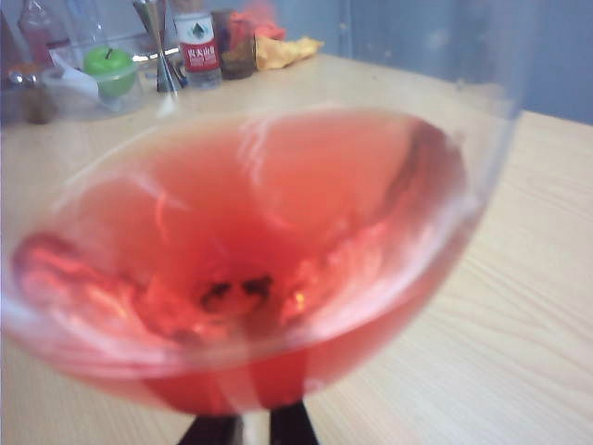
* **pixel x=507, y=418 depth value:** 8.9in.
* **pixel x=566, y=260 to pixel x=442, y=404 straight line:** 6.7in.
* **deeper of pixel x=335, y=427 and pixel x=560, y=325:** Pixel x=560, y=325.
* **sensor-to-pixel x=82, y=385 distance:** 10.7in.
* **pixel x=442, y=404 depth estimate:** 9.3in.
